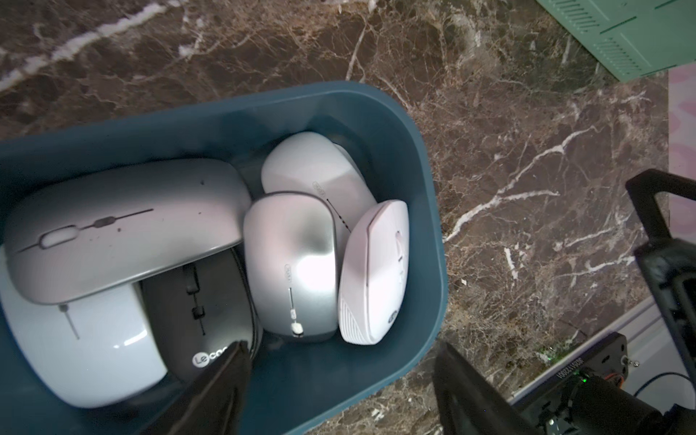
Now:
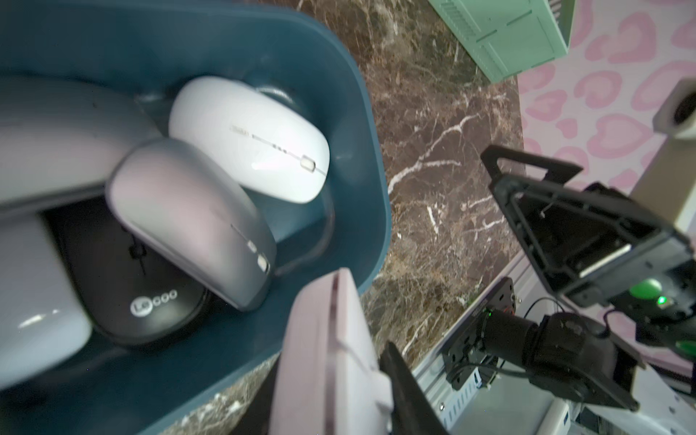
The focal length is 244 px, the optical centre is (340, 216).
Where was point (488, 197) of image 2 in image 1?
[599, 233]
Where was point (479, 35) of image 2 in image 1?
[606, 25]
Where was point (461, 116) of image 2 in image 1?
[565, 133]
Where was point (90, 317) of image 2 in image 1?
[164, 363]
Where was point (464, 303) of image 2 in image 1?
[548, 361]
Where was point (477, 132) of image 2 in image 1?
[590, 150]
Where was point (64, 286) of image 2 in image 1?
[146, 339]
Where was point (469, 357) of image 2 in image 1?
[547, 427]
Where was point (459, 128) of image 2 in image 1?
[561, 149]
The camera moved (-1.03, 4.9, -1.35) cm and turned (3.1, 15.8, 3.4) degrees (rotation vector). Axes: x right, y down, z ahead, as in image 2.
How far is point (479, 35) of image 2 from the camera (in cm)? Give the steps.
In image 1: (606, 25)
Lens distortion: small, but non-square pixels can throw off triangulation
Depth by eye ≈ 29.7 cm
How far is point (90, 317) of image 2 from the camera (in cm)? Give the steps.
In image 1: (164, 363)
Lens distortion: small, but non-square pixels can throw off triangulation
Depth by eye ≈ 11.9 cm
